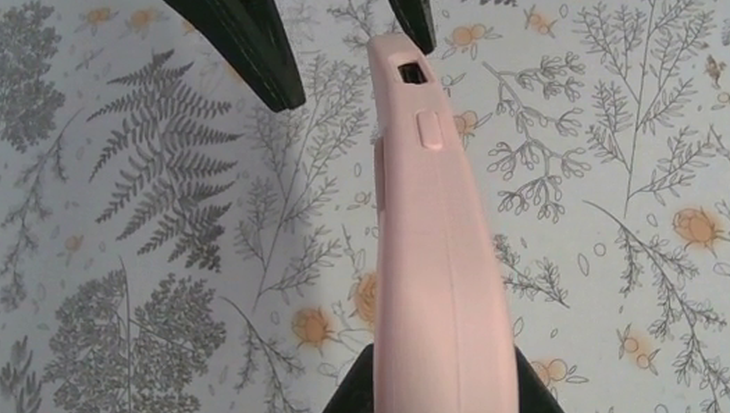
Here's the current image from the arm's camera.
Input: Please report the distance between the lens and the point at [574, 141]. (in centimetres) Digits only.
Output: 31.4
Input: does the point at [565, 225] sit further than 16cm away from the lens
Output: Yep
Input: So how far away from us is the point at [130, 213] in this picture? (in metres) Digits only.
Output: 0.379
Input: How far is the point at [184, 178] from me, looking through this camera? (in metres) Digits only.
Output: 0.375
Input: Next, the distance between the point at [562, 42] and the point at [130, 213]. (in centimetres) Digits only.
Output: 27.6
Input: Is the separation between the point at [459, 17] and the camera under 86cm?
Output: Yep
